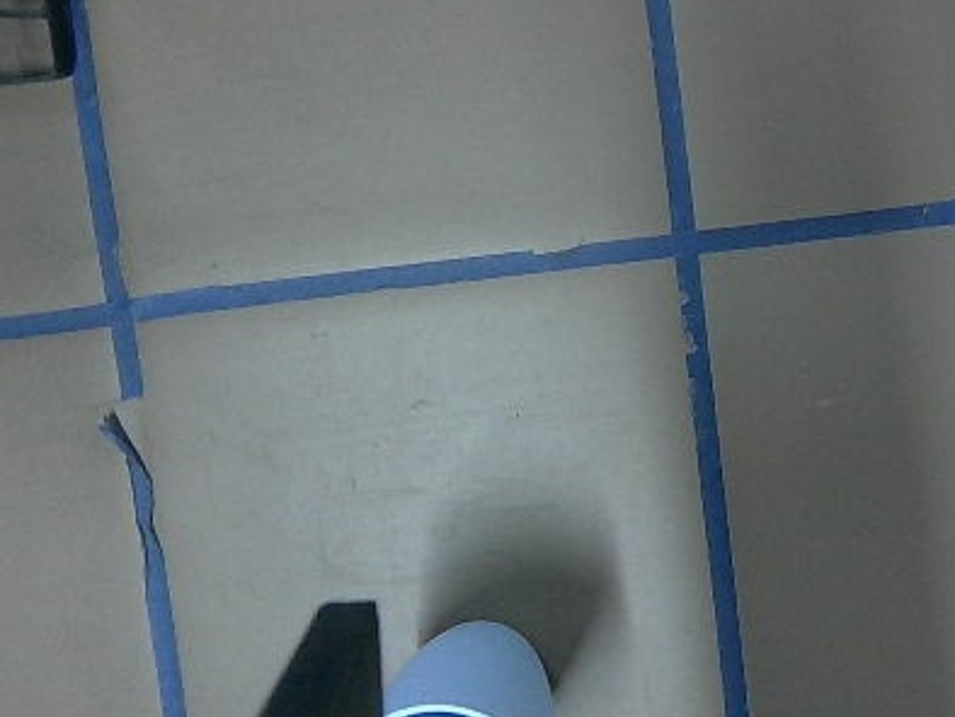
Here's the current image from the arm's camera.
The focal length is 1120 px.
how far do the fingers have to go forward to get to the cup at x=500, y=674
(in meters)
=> 0.251m.
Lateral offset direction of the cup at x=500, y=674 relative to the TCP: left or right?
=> Left.
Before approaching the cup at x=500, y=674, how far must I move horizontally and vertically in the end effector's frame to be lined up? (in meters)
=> Left by 0.062m, then down by 0.141m.
